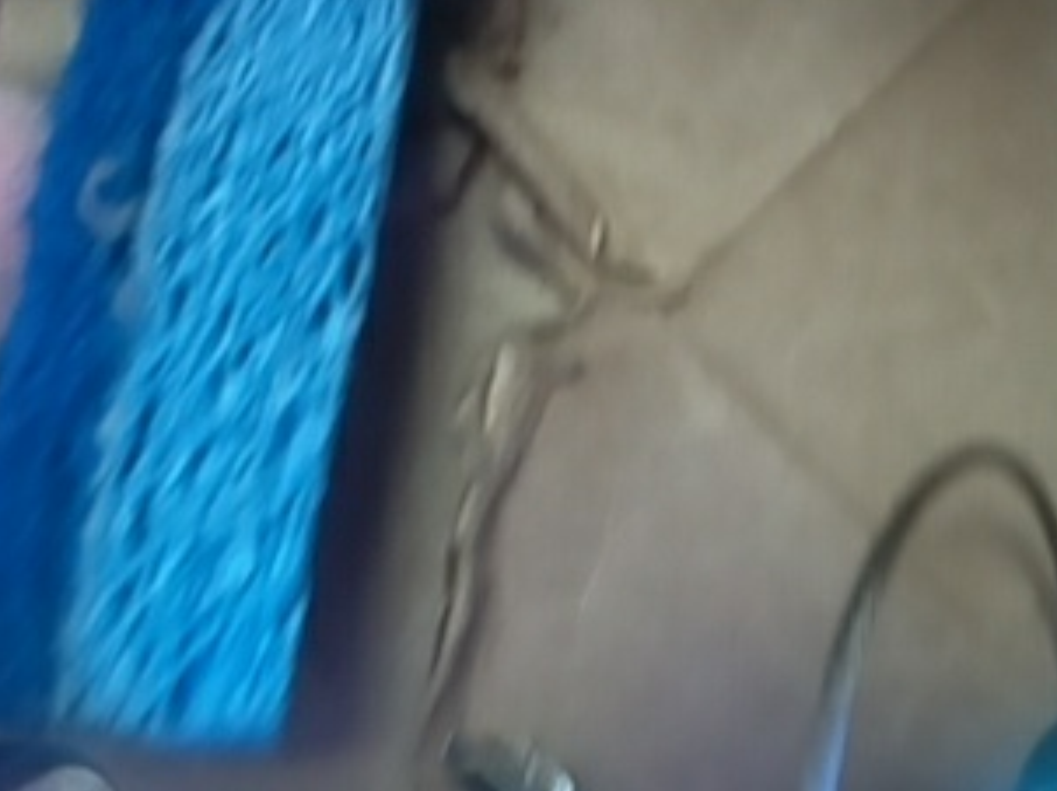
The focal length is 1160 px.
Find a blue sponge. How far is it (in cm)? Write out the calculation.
Pixel: (152, 460)
Endpoints: (48, 159), (375, 235)
Span in the image = sqrt((375 - 48)^2 + (235 - 159)^2) = 336 px
Physical span: about 2.0 cm
Distance from the camera = focal length * physical span / span in the image = 1160 * 2.0 / 336 = 6.9 cm
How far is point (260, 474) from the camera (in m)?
0.07
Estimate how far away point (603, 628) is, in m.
0.10
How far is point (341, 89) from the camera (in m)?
0.07
